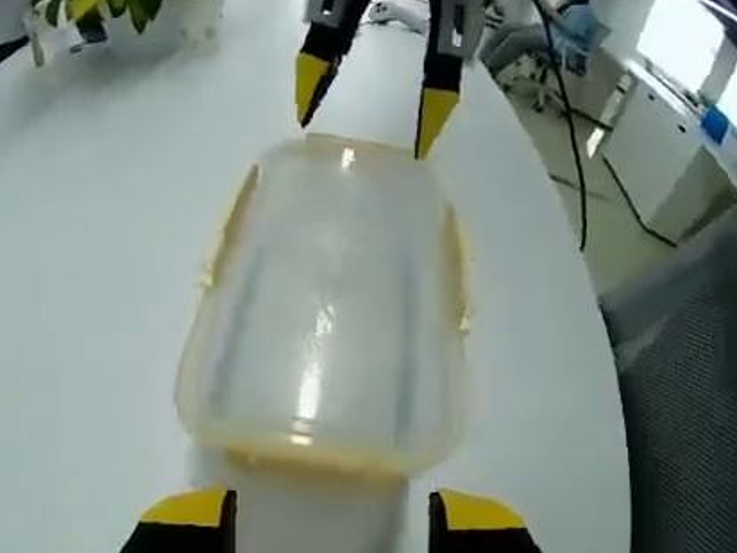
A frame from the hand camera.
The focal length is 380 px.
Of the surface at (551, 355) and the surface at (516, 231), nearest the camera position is the surface at (551, 355).
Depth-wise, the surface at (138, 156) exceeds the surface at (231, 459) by 12.7 centimetres.
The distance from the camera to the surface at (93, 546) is 11.5 centimetres.
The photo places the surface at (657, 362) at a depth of 25.2 centimetres.
